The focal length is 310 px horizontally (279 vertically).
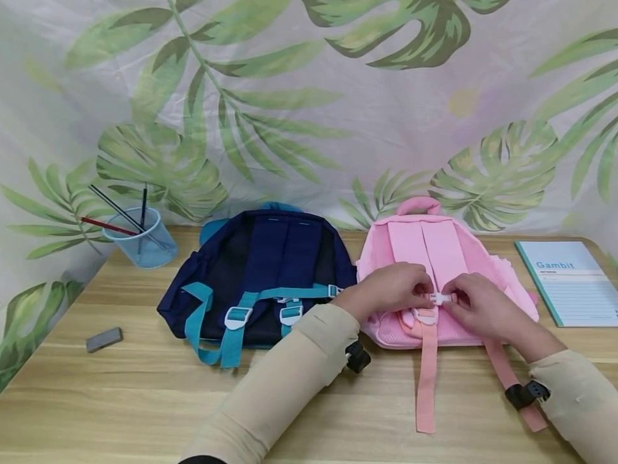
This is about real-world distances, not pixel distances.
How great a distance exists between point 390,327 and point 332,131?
14.55 inches

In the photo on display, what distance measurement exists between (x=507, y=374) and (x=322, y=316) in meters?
0.299

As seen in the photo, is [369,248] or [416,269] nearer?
[416,269]

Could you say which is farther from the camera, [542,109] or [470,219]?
[470,219]

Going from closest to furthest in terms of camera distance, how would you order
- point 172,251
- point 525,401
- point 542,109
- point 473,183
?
point 525,401 → point 542,109 → point 473,183 → point 172,251

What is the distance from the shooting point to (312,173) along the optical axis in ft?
2.036

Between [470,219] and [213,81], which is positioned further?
[470,219]

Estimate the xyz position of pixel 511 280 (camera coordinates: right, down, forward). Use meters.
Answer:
(0.352, 0.095, 0.497)

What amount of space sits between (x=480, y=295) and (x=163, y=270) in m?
0.574

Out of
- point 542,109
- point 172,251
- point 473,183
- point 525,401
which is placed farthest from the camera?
point 172,251

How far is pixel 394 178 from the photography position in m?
0.606

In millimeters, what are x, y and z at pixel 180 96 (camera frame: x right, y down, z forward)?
(-181, -215, 483)

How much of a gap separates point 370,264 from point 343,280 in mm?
59

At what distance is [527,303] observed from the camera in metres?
0.460

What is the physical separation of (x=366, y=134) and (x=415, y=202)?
0.648ft

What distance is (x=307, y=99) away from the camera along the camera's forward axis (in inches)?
19.64

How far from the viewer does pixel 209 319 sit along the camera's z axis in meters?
0.507

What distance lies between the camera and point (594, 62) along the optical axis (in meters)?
0.391

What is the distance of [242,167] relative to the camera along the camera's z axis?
23.31 inches

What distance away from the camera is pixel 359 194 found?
0.649 m

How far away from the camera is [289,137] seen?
56.3cm

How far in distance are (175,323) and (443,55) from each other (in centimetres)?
58.0

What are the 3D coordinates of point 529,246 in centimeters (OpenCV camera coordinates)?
(46.0, 3.3, 59.2)
